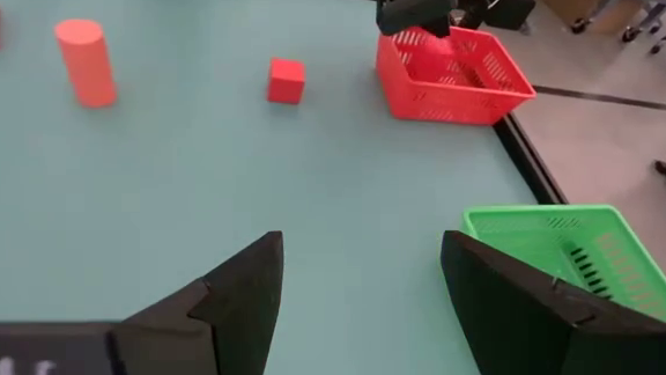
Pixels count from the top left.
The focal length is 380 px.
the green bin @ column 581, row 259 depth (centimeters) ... 32.3
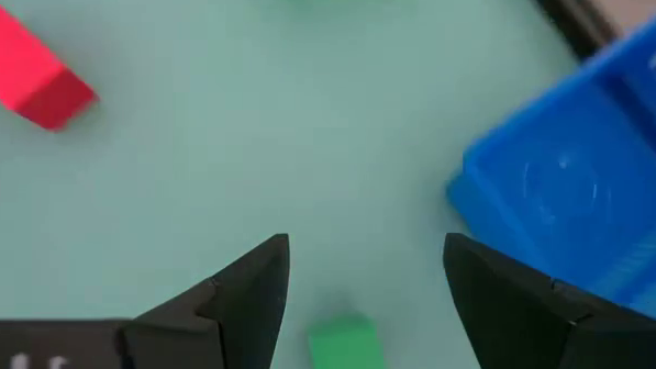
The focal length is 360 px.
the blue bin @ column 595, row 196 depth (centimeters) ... 19.4
